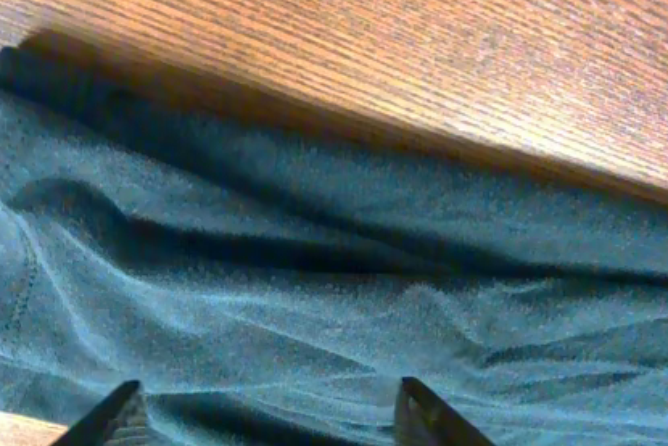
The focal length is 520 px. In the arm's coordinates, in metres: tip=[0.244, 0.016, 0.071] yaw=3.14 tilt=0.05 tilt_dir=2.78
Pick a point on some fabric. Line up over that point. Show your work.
Fabric: pixel (322, 285)
Going straight down, the gripper lands at: (263, 229)
Error right in the picture ≈ 0.018 m
Error up in the picture ≈ -0.016 m
Picture right, in the arm's axes = (cos(yaw), sin(yaw)) = (cos(3.14), sin(3.14)) = (-1.000, 0.002)
Picture up, in the arm's axes = (-sin(yaw), cos(yaw)) = (-0.002, -1.000)
Move = error right * picture right + error up * picture up = 0.018 * (-1.000, 0.002) + (-0.016) * (-0.002, -1.000) = (-0.018, 0.016) m
New position = tip + move = (0.244, 0.016) + (-0.018, 0.016) = (0.226, 0.032) m
Length of the move = sqrt((-0.018)^2 + 0.016^2) = 0.024 m
Already lined up (within 0.02 m)? 0.024 >= 0.02, so no
